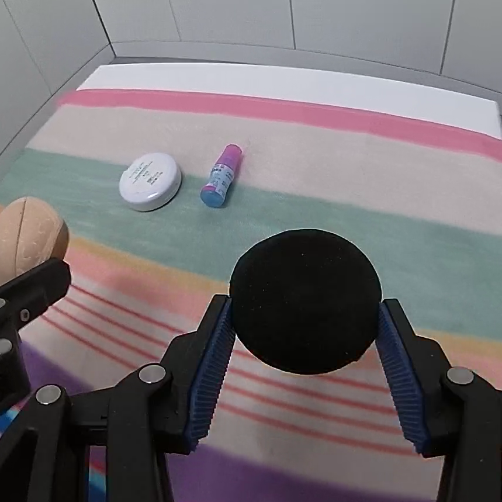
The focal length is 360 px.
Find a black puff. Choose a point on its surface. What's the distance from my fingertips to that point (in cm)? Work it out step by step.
Where the fingertips would meet: at (303, 312), depth ≈ 12.9 cm
Black puff: at (304, 292), depth ≈ 11.5 cm
Ahead = object depth − fingertip depth = 11.5 − 12.9 = -1.4 cm
Right of the fingertips ≈ 0.0 cm
Down from the fingertips ≈ -1.1 cm
Straight-line distance = √(ahead² + right² + down²) = √((-1.4)² + 0.0² + (-1.1)²) = 1.8 cm
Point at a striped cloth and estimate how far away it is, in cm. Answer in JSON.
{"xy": [304, 498], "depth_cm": 16.1}
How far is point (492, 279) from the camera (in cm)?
22.9
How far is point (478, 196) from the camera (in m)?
0.27
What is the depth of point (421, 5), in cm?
81.4
